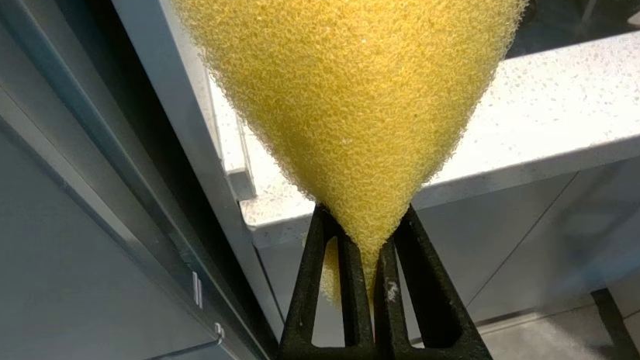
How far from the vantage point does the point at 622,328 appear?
40.03 inches

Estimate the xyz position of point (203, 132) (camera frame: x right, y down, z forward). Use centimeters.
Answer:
(-6.0, -2.4, 26.5)

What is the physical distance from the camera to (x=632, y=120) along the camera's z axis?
1.321 ft

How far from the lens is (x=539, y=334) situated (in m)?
1.074

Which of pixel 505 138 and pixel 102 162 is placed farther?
pixel 505 138

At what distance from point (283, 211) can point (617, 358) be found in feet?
3.323

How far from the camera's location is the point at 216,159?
0.937 ft

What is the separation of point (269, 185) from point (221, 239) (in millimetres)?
76

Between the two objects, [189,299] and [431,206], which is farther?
[431,206]

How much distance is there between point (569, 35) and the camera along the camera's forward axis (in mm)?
755

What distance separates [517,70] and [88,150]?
34.9cm

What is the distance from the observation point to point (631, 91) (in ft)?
1.366

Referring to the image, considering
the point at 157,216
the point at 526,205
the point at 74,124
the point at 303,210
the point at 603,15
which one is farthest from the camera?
the point at 603,15

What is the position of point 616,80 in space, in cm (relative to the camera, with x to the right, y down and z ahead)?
(24.6, -8.2, 42.2)

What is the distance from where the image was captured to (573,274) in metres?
0.803

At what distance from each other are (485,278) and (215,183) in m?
0.499

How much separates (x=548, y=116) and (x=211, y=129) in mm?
275

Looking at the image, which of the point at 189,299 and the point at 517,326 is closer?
the point at 189,299

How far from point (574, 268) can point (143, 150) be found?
0.716m

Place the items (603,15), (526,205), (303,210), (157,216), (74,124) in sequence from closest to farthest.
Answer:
(74,124) → (157,216) → (303,210) → (526,205) → (603,15)

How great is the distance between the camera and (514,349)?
3.486 feet

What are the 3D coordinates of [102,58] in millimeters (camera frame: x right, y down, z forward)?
(-95, -53, 224)

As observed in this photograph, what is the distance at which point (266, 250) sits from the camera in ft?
1.311
